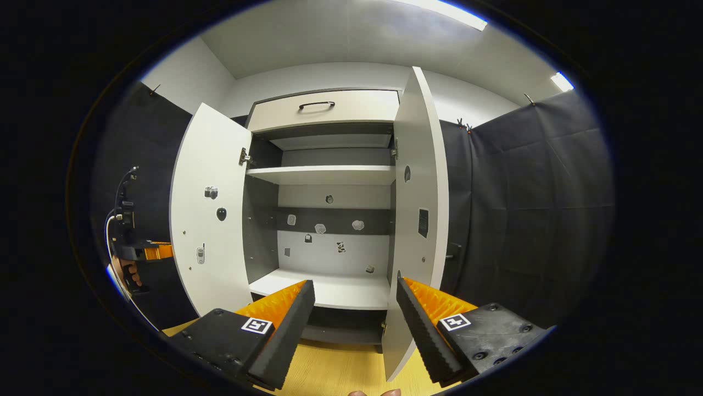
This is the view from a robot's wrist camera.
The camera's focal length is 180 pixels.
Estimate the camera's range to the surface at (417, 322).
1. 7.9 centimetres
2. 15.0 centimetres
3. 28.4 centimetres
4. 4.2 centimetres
1
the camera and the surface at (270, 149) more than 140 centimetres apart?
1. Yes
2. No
2
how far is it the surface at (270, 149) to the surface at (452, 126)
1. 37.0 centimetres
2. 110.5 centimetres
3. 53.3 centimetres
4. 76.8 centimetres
2
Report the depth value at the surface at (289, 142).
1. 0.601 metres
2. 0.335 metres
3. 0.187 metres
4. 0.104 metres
1
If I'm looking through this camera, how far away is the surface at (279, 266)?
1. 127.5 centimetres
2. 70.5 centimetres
2
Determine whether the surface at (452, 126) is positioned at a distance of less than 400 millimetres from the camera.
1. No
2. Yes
1
